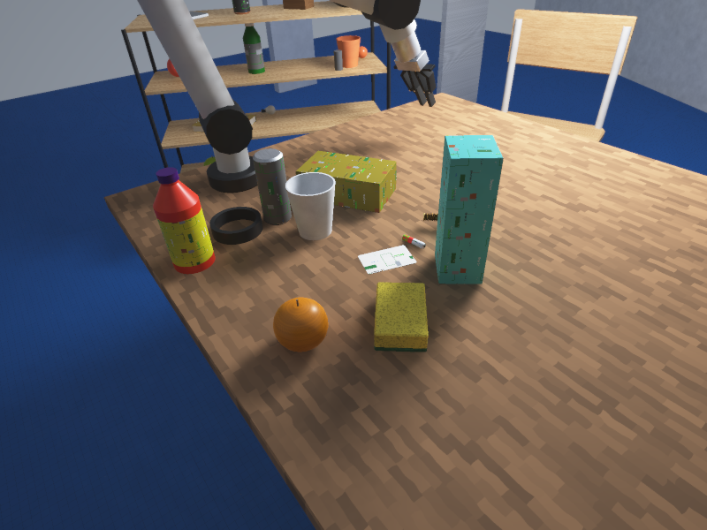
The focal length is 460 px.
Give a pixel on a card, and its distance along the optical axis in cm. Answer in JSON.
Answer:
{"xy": [386, 259], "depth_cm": 77.2}

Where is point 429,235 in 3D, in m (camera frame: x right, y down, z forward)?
(0.137, -0.053, 0.824)

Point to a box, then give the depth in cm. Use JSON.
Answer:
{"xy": [467, 207], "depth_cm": 63.1}

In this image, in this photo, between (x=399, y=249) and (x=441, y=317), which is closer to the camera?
(x=441, y=317)

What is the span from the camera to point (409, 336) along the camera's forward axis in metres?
0.592

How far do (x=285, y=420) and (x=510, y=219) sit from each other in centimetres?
55.6

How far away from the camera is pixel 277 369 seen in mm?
596

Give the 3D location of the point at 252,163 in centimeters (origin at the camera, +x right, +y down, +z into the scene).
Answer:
(-22.2, -22.2, 100.9)

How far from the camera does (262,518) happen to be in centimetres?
113.5

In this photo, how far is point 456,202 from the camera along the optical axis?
24.72 inches

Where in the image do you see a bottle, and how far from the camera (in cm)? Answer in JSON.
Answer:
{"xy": [182, 223], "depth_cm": 70.6}

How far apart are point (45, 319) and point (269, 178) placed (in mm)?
1426

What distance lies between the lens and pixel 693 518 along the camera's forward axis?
434 mm

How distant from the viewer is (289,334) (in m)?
0.578

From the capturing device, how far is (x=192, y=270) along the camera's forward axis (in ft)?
2.492

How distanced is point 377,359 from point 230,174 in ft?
1.856

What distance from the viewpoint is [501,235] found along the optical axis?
0.816 m

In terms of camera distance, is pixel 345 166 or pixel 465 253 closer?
pixel 465 253

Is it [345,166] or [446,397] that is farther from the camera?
[345,166]

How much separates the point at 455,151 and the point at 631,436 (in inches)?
15.38
